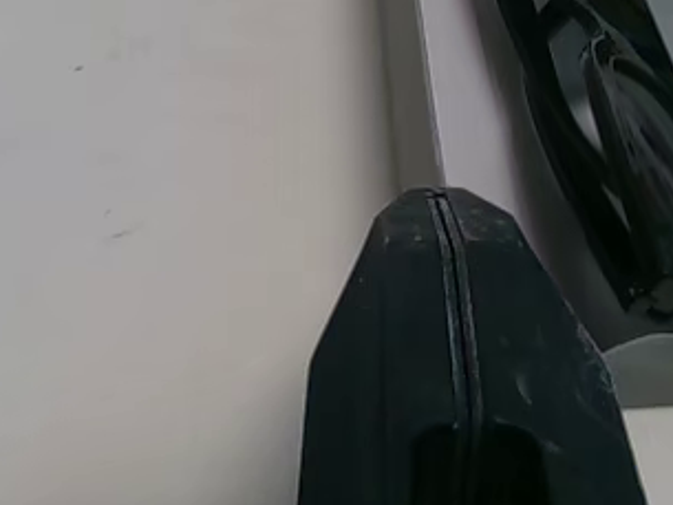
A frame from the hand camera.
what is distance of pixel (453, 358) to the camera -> Approximately 8.6 cm
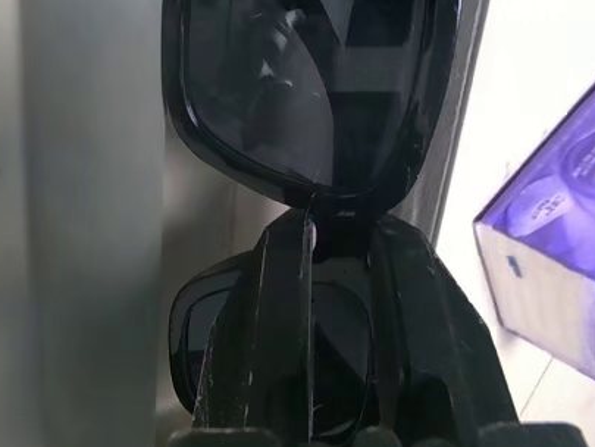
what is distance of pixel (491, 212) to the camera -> Approximately 25.9 cm
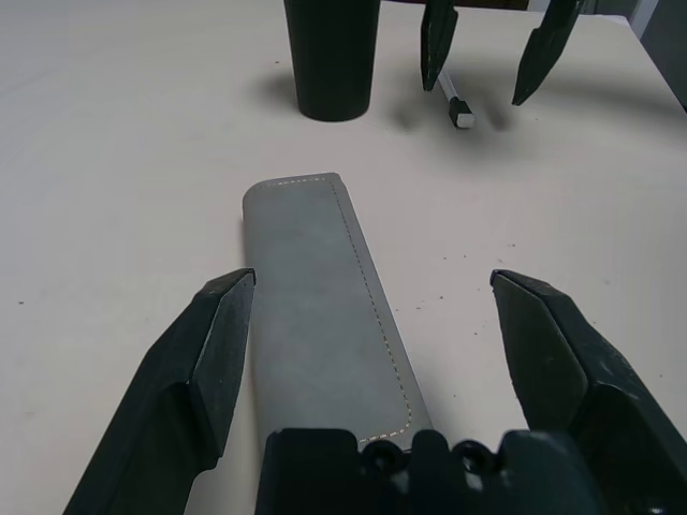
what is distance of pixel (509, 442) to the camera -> Approximately 6.1 cm
